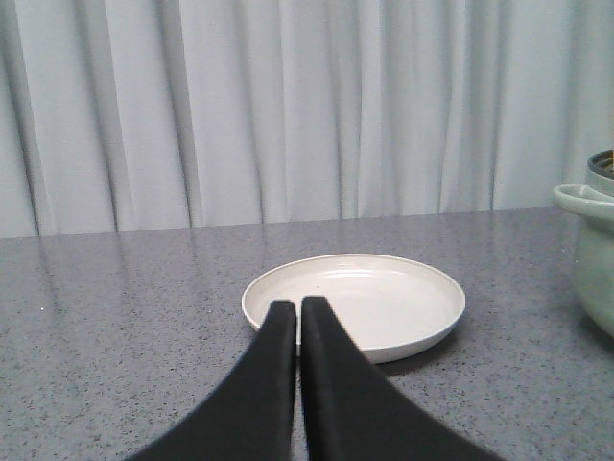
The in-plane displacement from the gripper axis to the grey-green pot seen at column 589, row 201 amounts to 19.7 centimetres right and 3.8 centimetres down.
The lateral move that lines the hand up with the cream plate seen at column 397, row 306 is 10.1 centimetres right.
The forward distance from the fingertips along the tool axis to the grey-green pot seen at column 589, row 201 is 18.8 centimetres.
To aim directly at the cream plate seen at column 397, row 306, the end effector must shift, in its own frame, down.
